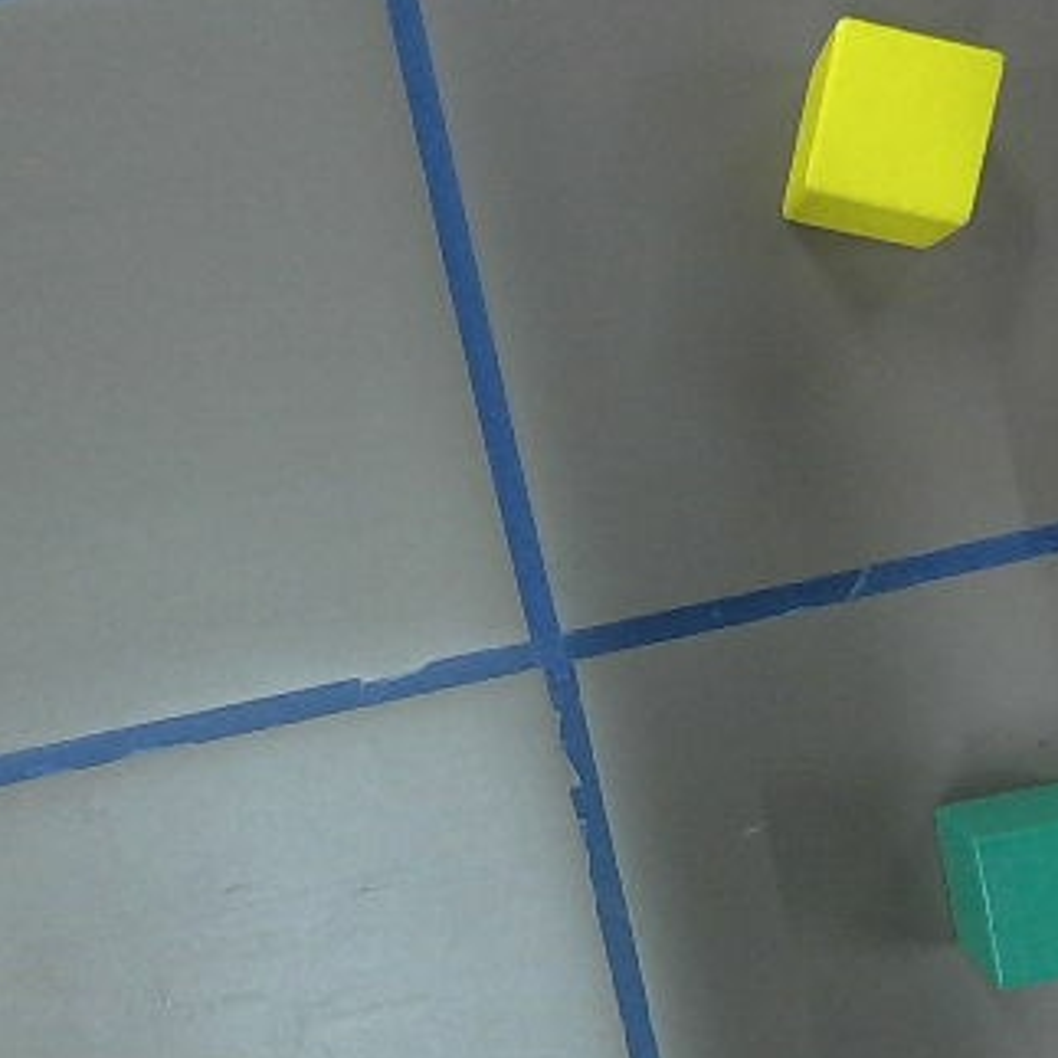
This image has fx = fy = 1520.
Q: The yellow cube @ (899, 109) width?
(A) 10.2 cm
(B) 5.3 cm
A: (B)
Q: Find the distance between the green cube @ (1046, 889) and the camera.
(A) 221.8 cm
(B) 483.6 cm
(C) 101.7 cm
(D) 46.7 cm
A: (D)
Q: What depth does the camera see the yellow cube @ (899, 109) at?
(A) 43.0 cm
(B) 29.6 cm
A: (A)
